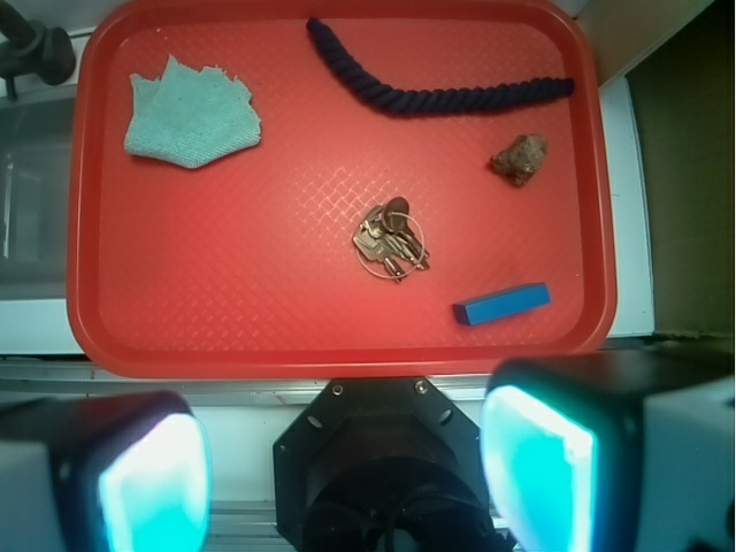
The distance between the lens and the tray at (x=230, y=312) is 286 millimeters.
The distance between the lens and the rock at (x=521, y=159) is 271 millimeters.
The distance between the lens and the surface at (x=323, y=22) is 300 millimeters.
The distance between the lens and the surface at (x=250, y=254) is 288 millimeters.
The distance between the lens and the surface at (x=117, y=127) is 291 millimeters.
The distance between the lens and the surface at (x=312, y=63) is 298 millimeters.
